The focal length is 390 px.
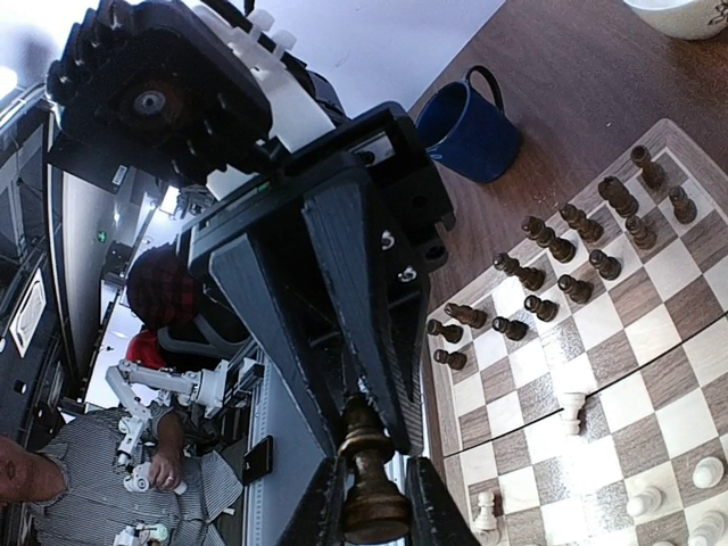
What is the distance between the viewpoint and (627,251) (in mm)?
217

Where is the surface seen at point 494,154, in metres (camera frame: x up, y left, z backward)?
(0.118, -0.126, -0.368)

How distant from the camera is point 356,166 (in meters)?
0.114

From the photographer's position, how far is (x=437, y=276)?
430 mm

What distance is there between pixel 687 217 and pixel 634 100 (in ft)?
0.483

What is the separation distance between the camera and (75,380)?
3.806 m

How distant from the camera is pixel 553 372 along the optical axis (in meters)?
0.239

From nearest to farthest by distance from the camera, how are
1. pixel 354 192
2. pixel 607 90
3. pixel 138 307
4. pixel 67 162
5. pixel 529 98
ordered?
pixel 354 192
pixel 607 90
pixel 529 98
pixel 67 162
pixel 138 307

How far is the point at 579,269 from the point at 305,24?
58.9 centimetres

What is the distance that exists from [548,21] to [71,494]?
4.409 ft

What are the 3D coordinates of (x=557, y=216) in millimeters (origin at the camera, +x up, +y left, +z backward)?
(42, -150, -281)

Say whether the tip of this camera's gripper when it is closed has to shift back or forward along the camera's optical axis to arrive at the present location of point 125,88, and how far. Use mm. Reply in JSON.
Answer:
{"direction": "back", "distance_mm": 27}

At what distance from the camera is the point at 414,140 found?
13.0 cm

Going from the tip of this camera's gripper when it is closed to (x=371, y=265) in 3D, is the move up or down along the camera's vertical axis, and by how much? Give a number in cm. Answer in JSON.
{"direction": "up", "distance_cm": 5.6}

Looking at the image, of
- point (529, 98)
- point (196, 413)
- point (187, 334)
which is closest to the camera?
point (529, 98)

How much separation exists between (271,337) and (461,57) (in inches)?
23.81

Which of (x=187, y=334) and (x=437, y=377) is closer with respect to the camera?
(x=437, y=377)

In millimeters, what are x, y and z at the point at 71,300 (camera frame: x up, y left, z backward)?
(-346, 3361, -3443)

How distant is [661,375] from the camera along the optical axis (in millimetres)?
171

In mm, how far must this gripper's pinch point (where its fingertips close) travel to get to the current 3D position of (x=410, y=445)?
13

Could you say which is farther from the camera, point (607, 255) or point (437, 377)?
point (437, 377)

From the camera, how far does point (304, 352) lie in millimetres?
110

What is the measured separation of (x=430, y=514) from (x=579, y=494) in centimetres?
19.0

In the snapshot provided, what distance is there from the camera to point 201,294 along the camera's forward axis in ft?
4.494

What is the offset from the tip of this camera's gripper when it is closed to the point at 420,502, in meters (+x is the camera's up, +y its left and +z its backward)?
(0.005, -0.009, 0.021)

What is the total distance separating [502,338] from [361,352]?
0.724 ft
